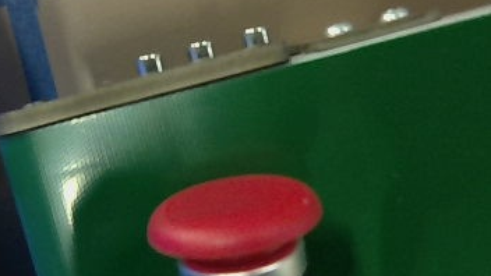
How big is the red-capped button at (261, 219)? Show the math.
Real size ≈ 4.2 cm
Edge pixels: (149, 238), (322, 209)
Apparent size = √((322 − 149)² + (238 − 209)²) = 175 px
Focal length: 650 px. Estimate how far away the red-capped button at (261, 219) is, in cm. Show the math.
Depth = focal length × real size / apparent size = 650 × 4.2 / 175 = 15.6 cm
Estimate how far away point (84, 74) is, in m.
0.24
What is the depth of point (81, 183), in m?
0.17
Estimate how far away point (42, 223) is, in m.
0.18
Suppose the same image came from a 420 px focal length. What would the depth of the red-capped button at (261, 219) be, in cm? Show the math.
Depth = focal length × real size / apparent size = 420 × 4.2 / 175 = 10.1 cm
